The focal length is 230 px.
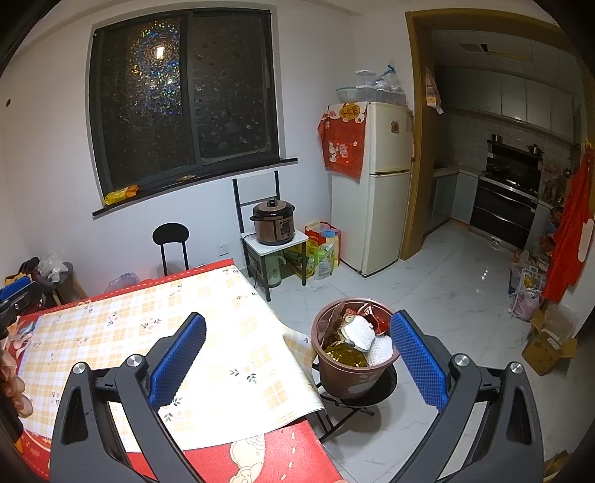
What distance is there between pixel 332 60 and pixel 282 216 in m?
1.473

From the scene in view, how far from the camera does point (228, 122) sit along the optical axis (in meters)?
1.474

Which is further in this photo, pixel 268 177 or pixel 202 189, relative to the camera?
pixel 268 177

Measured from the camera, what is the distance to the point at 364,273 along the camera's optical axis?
71.48 inches

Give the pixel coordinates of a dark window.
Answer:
(182, 97)

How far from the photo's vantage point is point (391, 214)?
1670mm

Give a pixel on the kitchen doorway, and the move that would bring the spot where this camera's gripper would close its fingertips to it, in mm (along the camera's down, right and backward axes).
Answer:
[417,149], offset (-810, 948, -1375)

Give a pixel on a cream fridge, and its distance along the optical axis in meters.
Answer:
(383, 182), 1.472 meters

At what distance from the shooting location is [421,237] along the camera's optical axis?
6.735ft

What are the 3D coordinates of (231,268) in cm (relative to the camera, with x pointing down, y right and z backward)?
(7.6, -22.8, -78.7)

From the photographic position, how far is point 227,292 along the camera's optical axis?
67.4cm

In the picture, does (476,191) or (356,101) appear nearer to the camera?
(356,101)

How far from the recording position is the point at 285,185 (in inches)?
70.61

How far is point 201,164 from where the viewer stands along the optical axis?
149.0cm

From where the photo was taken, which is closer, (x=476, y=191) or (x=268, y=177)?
(x=268, y=177)

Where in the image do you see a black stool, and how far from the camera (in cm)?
(171, 238), 115.0 cm

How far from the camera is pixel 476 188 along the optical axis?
2.189 m

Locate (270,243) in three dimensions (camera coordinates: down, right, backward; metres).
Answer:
(-0.028, -0.174, -1.511)

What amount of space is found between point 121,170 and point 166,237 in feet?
2.149

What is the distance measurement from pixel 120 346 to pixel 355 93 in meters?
1.862

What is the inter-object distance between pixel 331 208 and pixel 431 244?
127.0cm
